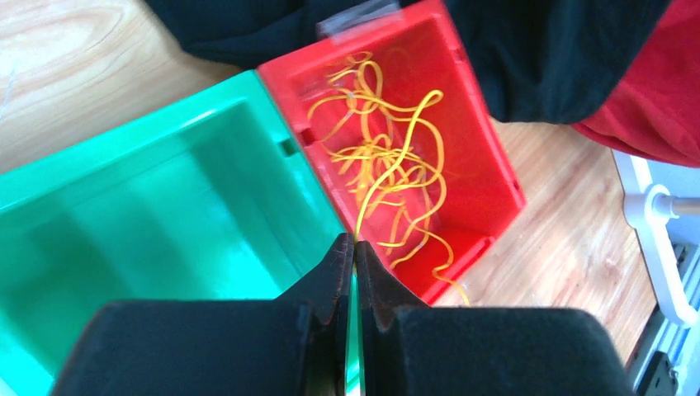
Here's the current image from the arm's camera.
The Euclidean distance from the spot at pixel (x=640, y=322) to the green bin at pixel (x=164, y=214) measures 58.1 centimeters.
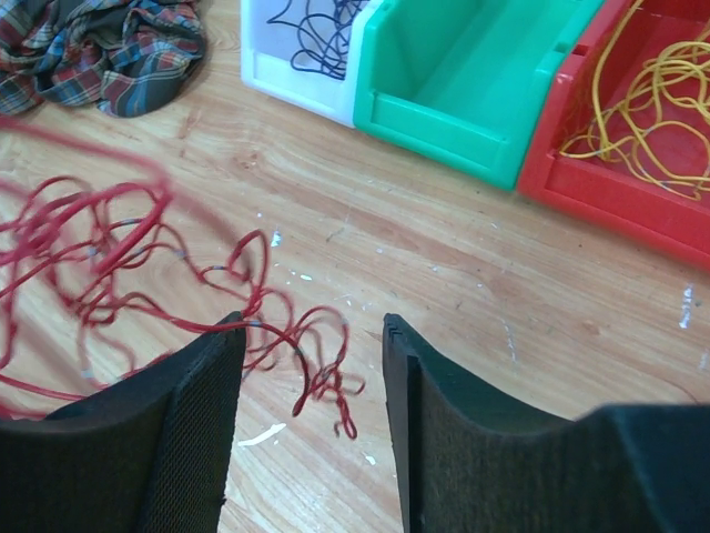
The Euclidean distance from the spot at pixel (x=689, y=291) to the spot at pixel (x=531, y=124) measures 12.0 centimeters.
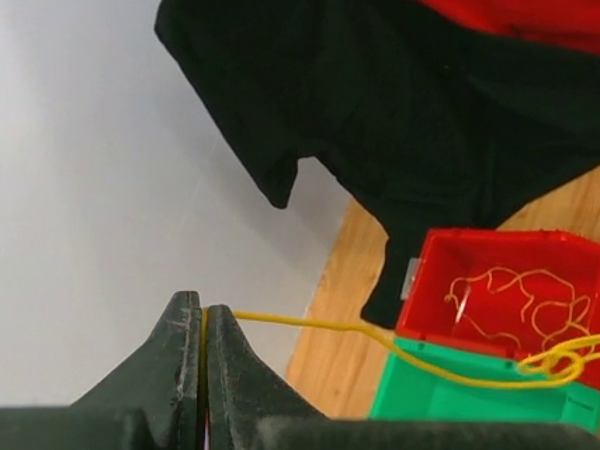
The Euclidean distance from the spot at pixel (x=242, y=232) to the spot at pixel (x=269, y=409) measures 69.4 centimeters.
